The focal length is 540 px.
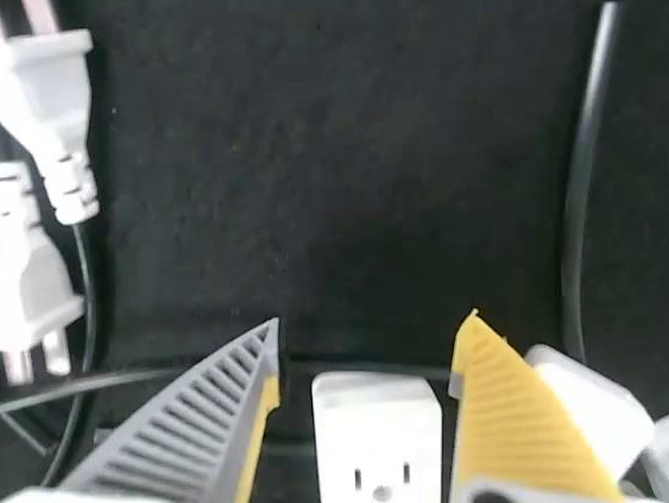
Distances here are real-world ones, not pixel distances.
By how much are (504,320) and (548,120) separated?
0.05 m

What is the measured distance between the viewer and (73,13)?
0.11 m

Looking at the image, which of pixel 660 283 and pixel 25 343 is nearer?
pixel 25 343

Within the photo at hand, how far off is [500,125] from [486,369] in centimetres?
5.5

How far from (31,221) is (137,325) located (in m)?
0.03

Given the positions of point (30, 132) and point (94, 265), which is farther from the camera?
point (94, 265)

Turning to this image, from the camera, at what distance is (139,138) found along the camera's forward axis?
0.384 ft

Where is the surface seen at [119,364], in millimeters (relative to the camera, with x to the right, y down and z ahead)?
(-54, 28, 134)

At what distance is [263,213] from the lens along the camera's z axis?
0.411 ft

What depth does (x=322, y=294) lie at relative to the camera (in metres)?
0.13

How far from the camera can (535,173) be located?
129 millimetres

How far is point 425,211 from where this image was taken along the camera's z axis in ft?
0.42

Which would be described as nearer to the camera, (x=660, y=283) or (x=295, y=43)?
(x=295, y=43)

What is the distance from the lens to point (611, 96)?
4.92 inches

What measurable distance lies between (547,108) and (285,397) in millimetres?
95

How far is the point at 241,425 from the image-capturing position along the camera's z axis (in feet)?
0.31

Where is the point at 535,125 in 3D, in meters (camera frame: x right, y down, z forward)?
(0.046, -0.029, 0.125)

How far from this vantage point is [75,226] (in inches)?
4.68

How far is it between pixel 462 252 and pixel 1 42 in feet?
0.35

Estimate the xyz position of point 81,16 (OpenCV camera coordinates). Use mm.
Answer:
(-51, -48, 108)

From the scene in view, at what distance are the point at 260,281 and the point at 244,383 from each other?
0.03 metres
